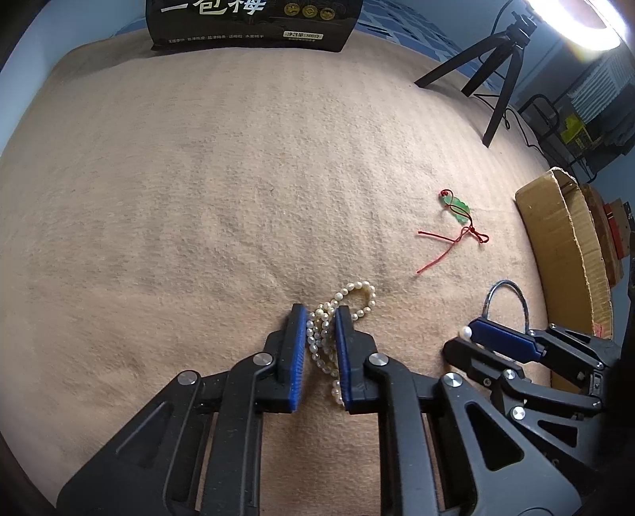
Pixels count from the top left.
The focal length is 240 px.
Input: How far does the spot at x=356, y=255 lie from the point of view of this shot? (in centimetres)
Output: 13.6 centimetres
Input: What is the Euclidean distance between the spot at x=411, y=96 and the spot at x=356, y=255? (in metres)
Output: 0.213 metres
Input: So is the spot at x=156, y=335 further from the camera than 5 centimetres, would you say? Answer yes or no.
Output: Yes
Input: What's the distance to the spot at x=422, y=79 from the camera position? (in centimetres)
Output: 24.2 centimetres
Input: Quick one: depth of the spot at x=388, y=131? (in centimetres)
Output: 18.3 centimetres
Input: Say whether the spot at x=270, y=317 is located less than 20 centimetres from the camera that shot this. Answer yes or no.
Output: Yes
